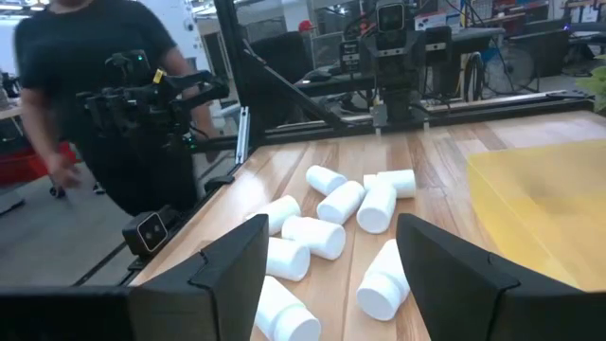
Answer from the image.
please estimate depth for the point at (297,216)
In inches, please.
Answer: 15.4
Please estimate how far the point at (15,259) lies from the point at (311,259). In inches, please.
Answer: 98.5
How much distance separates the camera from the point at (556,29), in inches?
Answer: 100.2
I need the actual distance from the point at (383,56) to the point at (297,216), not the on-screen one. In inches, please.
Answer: 12.6
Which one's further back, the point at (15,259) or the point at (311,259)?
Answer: point at (15,259)
